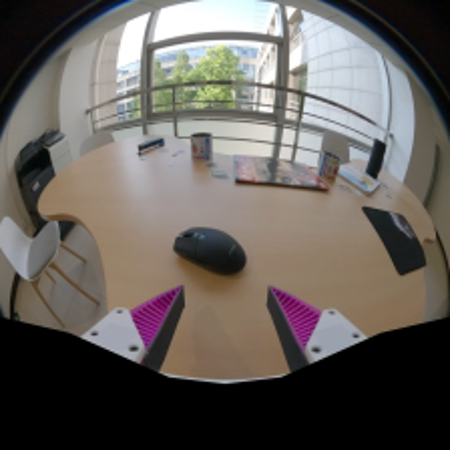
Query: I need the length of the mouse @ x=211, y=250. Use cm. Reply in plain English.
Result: The estimated length of the mouse @ x=211, y=250 is 10.2 cm.
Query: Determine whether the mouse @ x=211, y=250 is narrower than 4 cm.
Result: nope
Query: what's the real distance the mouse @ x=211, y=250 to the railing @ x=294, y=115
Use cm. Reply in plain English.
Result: Going straight from the mouse @ x=211, y=250 to the railing @ x=294, y=115 covers 183.3 cm.
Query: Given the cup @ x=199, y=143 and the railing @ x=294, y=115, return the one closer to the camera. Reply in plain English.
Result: In the comparison between the cup @ x=199, y=143 and the railing @ x=294, y=115, the closer to the camera is the cup.
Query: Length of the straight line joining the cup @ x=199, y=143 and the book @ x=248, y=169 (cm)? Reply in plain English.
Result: Between the cup @ x=199, y=143 and the book @ x=248, y=169, the distance is 17.7 cm.
